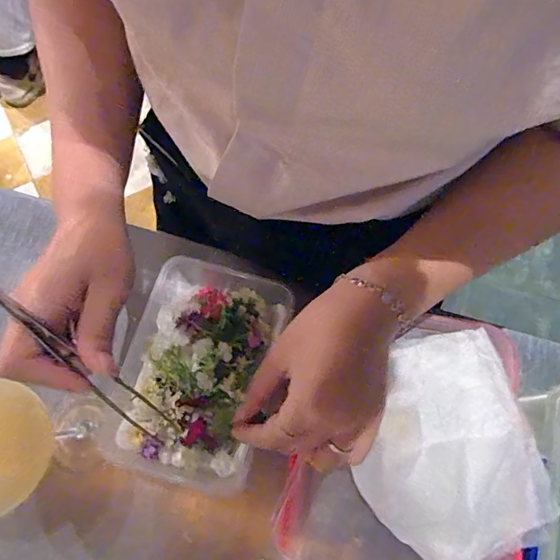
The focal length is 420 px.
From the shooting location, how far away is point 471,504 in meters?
0.295

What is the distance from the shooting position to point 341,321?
272 millimetres

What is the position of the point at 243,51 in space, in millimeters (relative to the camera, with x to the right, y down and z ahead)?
(-17, -106, 195)

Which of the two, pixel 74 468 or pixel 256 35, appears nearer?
pixel 256 35

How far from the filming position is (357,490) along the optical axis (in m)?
0.302

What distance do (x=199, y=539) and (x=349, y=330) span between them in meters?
0.259

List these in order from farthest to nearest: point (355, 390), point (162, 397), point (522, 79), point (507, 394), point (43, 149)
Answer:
point (43, 149) > point (162, 397) > point (507, 394) > point (355, 390) > point (522, 79)

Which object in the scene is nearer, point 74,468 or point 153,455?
point 153,455

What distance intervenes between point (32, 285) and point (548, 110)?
0.900 ft

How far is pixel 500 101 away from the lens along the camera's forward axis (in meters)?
0.177

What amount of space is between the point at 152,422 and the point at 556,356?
0.396 metres

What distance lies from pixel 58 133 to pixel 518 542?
0.449m

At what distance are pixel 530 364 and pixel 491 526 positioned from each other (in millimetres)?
188

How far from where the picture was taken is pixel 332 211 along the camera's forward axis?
28.3 cm

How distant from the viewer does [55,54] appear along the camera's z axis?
31.5 centimetres

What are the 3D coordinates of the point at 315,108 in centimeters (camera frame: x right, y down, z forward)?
(1.8, -8.6, 21.0)

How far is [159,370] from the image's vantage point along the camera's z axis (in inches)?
14.38

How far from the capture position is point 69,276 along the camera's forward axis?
25.3cm

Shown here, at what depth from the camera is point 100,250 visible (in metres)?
0.272

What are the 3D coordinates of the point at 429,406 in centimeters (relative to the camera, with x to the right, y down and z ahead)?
(11.2, 9.6, 31.8)

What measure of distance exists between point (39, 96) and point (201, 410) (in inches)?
57.64

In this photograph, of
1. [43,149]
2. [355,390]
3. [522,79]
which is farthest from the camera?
[43,149]

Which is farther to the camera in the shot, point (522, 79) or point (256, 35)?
point (256, 35)
